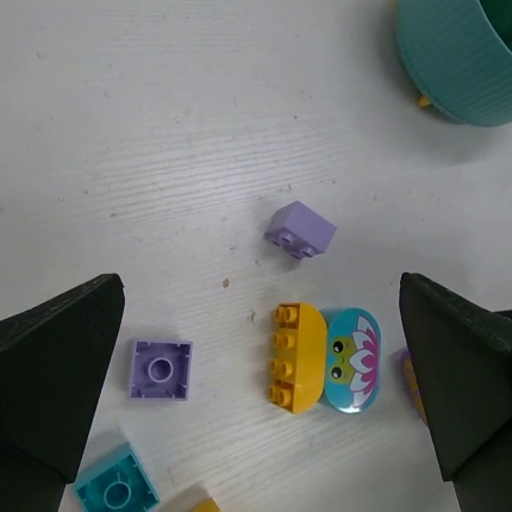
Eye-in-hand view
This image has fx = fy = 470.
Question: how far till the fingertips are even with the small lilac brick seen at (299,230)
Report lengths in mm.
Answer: 98

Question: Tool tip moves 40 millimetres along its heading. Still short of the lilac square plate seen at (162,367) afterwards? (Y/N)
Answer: N

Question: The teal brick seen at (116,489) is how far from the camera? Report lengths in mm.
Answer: 235

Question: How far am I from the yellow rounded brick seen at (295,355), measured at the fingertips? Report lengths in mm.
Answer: 134

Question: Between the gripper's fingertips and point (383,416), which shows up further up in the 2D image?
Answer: the gripper's fingertips

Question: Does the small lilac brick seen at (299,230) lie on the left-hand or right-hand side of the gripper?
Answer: right

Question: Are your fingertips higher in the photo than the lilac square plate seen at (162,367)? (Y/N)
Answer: Y

